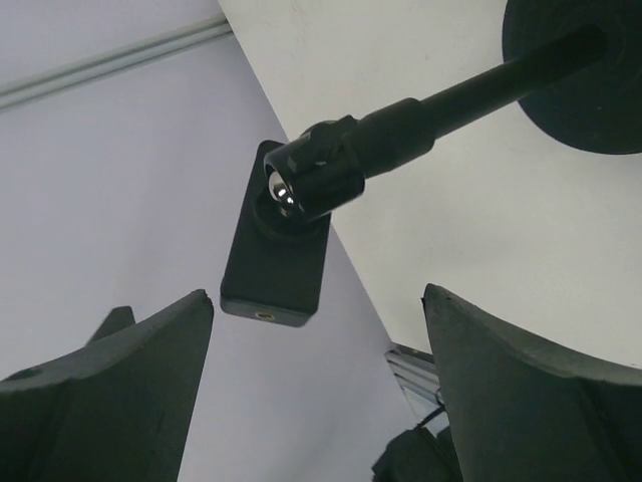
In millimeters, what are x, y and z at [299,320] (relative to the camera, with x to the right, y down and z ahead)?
(-9, 29, 155)

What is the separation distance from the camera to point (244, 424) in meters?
0.714

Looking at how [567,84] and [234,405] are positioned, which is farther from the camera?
[234,405]

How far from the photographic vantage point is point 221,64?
2.518ft

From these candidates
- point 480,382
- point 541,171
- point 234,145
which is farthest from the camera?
point 234,145

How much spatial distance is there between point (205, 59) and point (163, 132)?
0.553ft

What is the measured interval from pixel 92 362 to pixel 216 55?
31.94 inches

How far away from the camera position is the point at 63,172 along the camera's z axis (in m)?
0.688

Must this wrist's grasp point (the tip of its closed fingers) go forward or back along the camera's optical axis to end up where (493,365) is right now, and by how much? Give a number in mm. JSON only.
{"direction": "back", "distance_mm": 61}

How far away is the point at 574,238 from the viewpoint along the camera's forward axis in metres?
0.252

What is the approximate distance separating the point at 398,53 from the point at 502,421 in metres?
0.316

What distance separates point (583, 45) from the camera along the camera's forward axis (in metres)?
0.177

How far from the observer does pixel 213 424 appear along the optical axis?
0.703 metres

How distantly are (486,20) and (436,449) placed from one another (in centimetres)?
42.2

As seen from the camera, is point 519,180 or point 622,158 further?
point 519,180

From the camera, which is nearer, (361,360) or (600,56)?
(600,56)

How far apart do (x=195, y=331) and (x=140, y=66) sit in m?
0.771

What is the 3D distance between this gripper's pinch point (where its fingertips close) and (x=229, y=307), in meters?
0.036

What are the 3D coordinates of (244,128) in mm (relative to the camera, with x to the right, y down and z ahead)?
(-153, -232, 765)

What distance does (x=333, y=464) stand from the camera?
2.435 ft

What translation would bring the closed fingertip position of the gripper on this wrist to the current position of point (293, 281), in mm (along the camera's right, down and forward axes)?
(-10, -4, 1)

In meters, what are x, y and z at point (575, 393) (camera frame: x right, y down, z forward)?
(0.039, 0.023, 0.060)

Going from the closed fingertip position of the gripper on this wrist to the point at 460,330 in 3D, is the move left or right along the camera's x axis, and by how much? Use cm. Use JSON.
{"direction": "right", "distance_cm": 4.0}

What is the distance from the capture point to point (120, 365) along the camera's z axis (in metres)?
0.080

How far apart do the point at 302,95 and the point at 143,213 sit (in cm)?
36.3

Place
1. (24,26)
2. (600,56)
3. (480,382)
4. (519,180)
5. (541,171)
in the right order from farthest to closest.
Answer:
1. (24,26)
2. (519,180)
3. (541,171)
4. (600,56)
5. (480,382)

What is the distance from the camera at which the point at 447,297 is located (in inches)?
4.86
